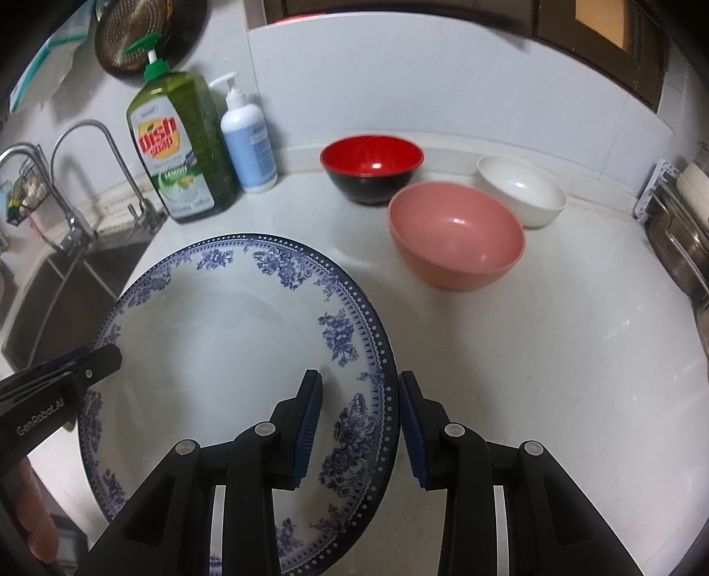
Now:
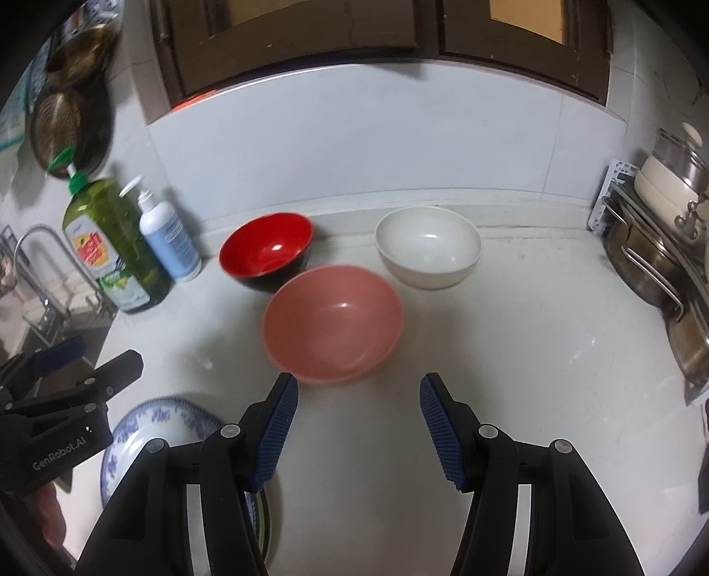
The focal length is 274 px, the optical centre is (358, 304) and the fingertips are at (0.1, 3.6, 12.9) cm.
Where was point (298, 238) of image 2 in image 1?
[403, 159]
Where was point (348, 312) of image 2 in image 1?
[463, 229]
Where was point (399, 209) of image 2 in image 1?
[490, 156]
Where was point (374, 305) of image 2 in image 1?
[492, 227]
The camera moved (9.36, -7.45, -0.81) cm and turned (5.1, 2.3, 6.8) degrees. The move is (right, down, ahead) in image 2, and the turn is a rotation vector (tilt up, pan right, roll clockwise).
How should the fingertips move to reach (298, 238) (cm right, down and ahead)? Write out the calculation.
Match in image 1: (403, 159)
Lens distortion: noticeable, but triangulation still works here
Without the rotation = (403, 159) rotated by (-5.1, -2.3, -6.8) degrees = (375, 186)
Parallax in x = 375 − 298 = 77 px
Pixels from centre = 375 − 358 = 17 px
Depth = (focal length × move right − pixels from centre × move ahead) / parallax = (274 × 9.36 − 17 × (-0.81)) / 77 = (2564.64 − (-13.77)) / 77 = 2578.41 / 77 = 33.5 cm
Right of the camera ≈ -7.5 cm
Down from the camera ≈ -8.5 cm
Offset = (right, down, depth) − fingertips = (-7.5, -8.5, 33.5) − (0.1, 3.6, 12.9) = (-7.6, -12.1, 20.6) cm
Would the fingertips close on that exact spot? no
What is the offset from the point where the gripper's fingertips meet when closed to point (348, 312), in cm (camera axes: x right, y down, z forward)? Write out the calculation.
Match in image 1: (463, 229)
Lens distortion: small
Without the rotation = (463, 229) rotated by (-5.1, -2.3, -6.8) degrees = (441, 245)
Parallax in x = 441 − 348 = 93 px
Pixels from centre = 441 − 358 = 83 px
Depth = (focal length × move right − pixels from centre × move ahead) / parallax = (274 × 9.36 − 83 × (-0.81)) / 93 = (2564.64 − (-67.23)) / 93 = 2631.87 / 93 = 28.3 cm
Right of the camera = (x − centre x) × depth / focal length = (348 − 358) × 28.3 / 274 = -1.0 cm
Down from the camera = (y − centre y) × depth / focal length = (312 − 304) × 28.3 / 274 = 0.8 cm
Offset = (right, down, depth) − fingertips = (-1.0, 0.8, 28.3) − (0.1, 3.6, 12.9) = (-1.1, -2.8, 15.4) cm
Would the fingertips close on that exact spot? no
